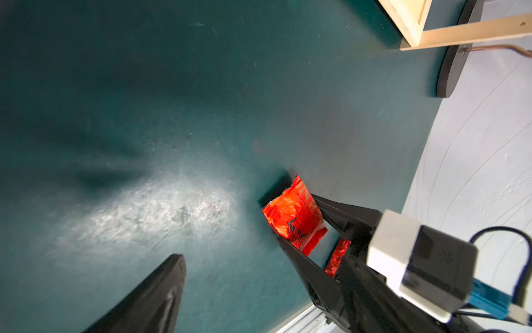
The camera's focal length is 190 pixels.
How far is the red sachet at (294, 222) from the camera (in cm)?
20.2
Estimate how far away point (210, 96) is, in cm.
13.3
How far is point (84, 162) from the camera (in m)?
0.102
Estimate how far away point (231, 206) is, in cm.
17.1
